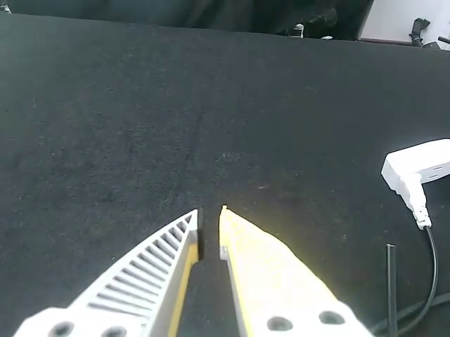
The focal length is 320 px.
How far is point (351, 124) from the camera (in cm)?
29.9
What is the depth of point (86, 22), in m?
0.419
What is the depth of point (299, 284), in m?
0.089
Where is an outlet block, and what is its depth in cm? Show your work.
Position in the image: (420, 166)
Edges: (412, 147), (423, 182)
Apparent size = sqrt((423 - 412)**2 + (182 - 147)**2) = 37 px
Physical size ~ 2.9 cm
Distance from the camera = focal length * physical size / apparent size = 320 * 2.9 / 37 = 25.1 cm
